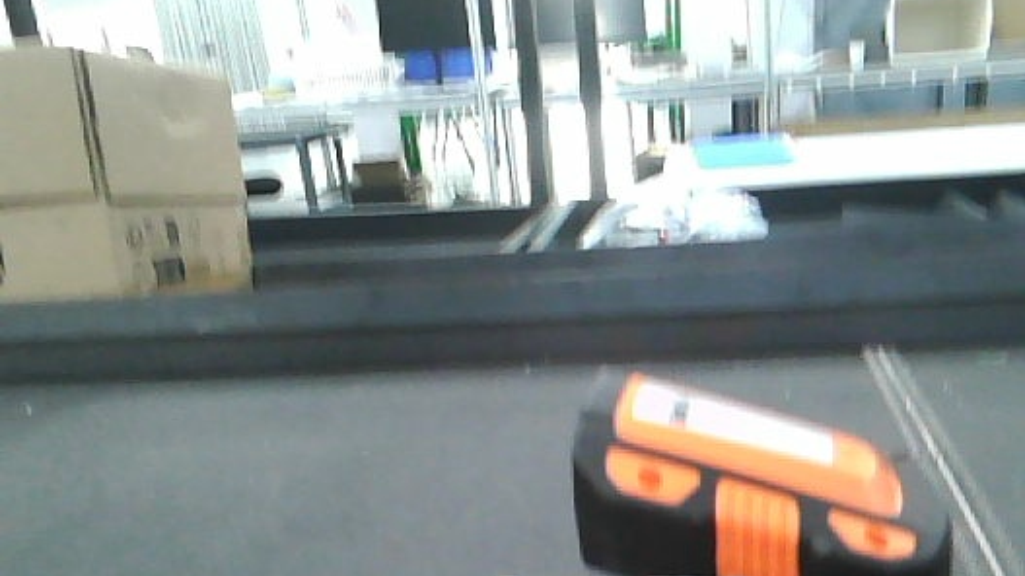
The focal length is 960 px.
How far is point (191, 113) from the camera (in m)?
1.020
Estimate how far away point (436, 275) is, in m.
1.090
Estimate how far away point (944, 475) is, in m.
0.606
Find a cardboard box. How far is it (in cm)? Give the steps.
Location: (123, 191)
Edge pixels: (125, 61), (125, 292)
Apparent size = 292 − 61 = 231 px
Actual size ≈ 21.7 cm
Depth = focal length × actual size ÷ apparent size = 960 × 21.7 ÷ 231 = 90.2 cm
